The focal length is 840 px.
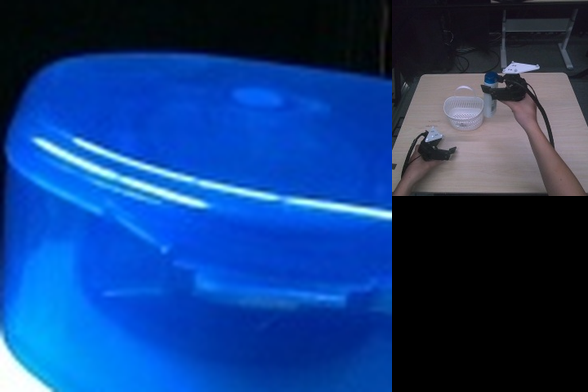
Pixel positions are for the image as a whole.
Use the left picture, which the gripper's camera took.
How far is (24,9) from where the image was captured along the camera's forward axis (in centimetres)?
91.7

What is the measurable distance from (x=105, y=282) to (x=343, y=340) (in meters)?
0.019

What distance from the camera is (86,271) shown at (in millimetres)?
68

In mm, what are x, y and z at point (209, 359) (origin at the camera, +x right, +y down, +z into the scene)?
(1, 13, 65)

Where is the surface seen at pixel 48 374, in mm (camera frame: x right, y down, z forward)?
(-13, 16, 72)

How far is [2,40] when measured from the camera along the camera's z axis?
909 millimetres

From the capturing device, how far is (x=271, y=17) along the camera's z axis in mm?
1207

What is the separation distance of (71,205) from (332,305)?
22mm

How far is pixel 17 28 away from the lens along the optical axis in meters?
0.919

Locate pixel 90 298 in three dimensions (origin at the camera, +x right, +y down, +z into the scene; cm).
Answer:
(-0.9, 0.8, 6.7)

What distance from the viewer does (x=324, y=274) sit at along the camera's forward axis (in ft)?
0.210

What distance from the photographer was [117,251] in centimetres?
6.6

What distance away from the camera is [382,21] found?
4.540ft

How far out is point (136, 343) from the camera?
2.61 inches
